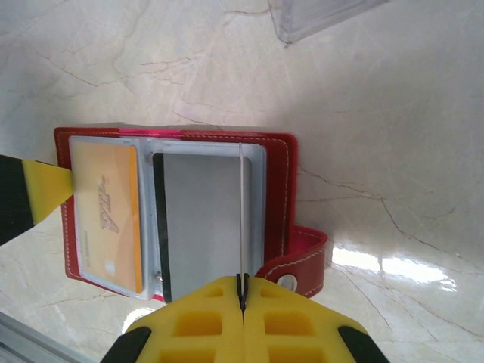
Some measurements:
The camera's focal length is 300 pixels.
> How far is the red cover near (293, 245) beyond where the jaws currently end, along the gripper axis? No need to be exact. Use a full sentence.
Only counting the approach direction, the red cover near (293, 245) is forward of the fingertip plane by 0.04 m.
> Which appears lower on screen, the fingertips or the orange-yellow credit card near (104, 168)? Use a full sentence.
The fingertips are lower in the camera image.
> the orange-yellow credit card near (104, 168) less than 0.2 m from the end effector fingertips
yes
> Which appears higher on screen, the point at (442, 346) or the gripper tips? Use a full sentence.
In the frame, the gripper tips appear higher than the point at (442, 346).
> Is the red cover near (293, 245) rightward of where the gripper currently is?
yes
